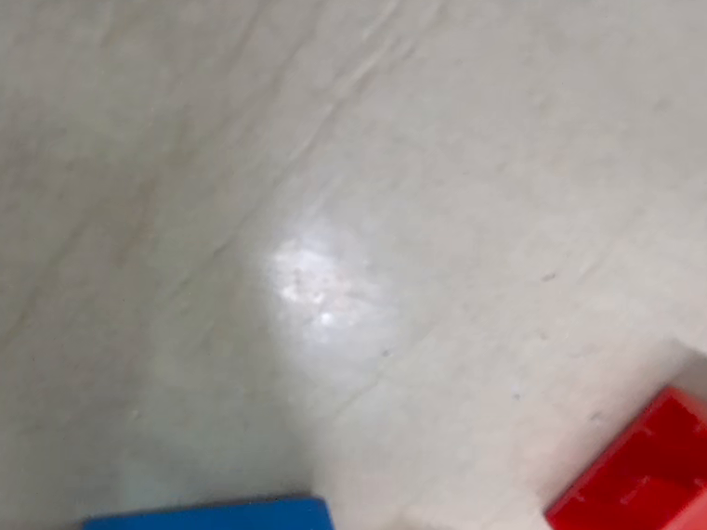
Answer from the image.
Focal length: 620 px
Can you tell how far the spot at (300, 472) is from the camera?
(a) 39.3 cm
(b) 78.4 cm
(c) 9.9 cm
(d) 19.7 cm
c
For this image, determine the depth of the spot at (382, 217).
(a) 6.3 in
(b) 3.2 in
b
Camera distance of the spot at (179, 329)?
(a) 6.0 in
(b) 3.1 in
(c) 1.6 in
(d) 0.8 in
b
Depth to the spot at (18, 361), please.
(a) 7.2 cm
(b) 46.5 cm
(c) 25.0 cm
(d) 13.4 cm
a
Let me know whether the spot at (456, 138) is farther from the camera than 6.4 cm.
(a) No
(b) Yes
b
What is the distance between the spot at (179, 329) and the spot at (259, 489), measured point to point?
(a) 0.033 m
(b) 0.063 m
a
